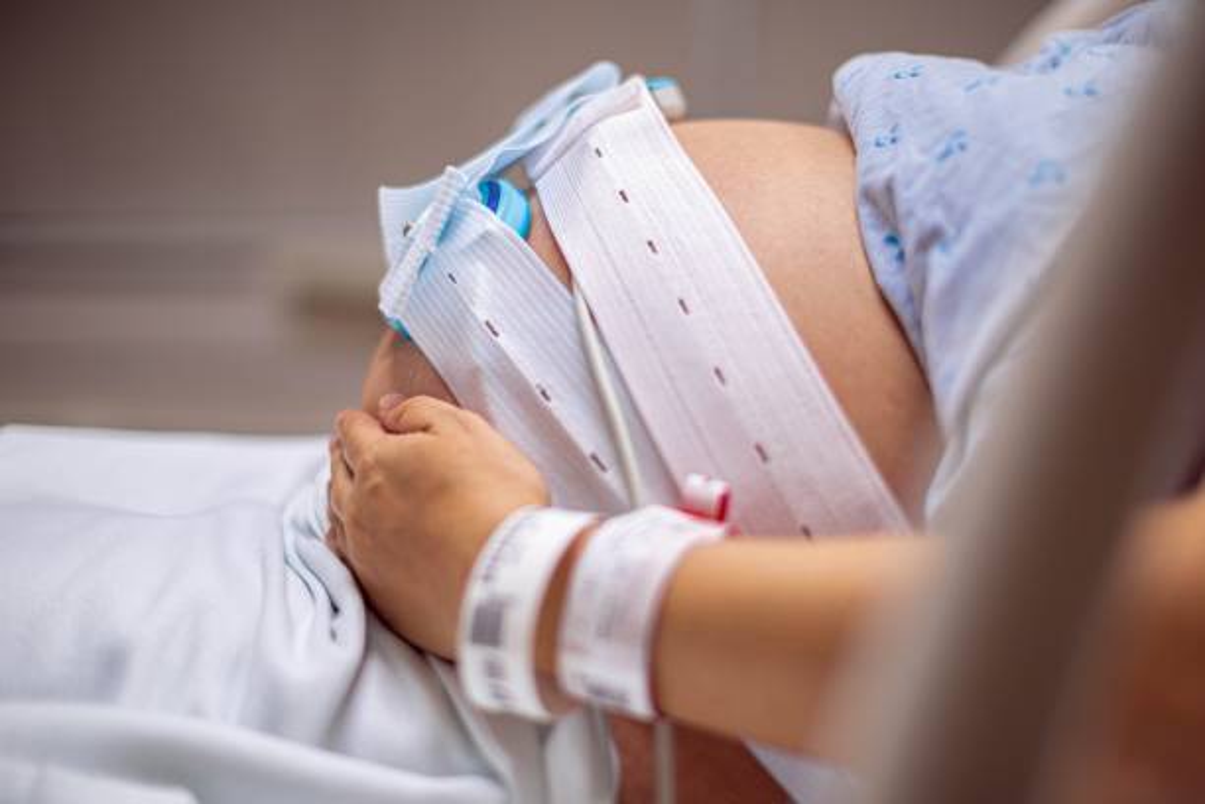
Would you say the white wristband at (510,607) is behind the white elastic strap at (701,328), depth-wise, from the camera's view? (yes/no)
No
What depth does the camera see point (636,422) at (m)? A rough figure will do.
It's 0.59 m away.
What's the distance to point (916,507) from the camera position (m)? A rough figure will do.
Around 0.57 m.
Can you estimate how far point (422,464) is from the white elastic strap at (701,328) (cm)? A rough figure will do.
~11 cm
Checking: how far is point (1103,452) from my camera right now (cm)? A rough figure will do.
About 34 cm.
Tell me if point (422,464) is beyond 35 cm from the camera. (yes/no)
Yes
